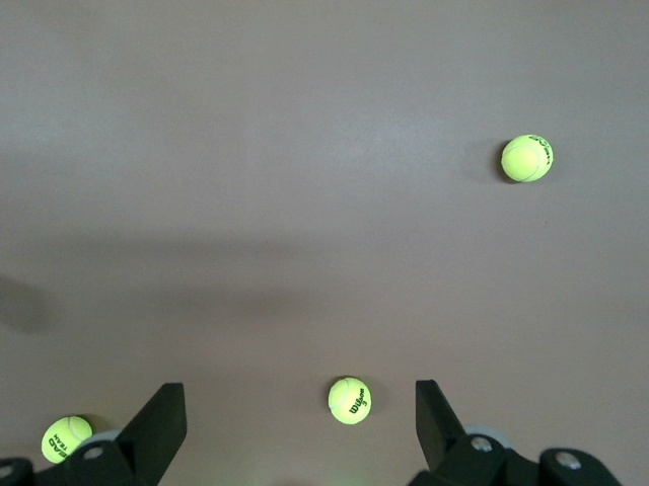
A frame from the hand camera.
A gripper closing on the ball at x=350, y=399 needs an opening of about 6.5cm.
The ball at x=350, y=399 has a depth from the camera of 60.0cm.
